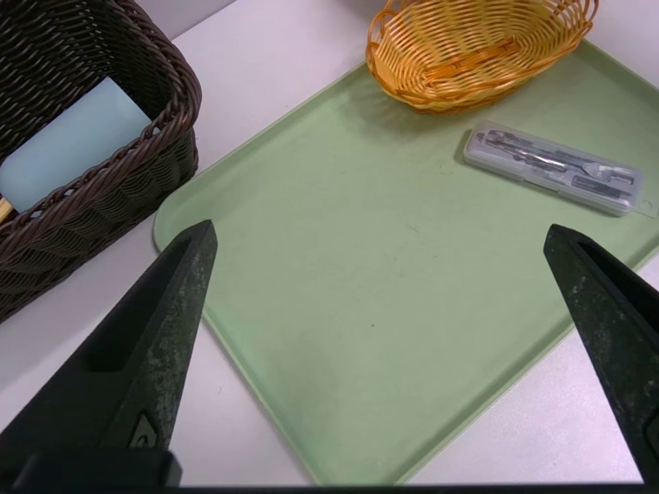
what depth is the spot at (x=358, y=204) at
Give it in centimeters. Approximately 34.5 centimeters
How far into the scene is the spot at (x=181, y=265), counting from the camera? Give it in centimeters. Approximately 10.2 centimeters
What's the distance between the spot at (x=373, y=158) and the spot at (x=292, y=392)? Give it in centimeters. Approximately 19.1 centimeters
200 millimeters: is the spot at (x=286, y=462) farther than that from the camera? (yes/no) Yes
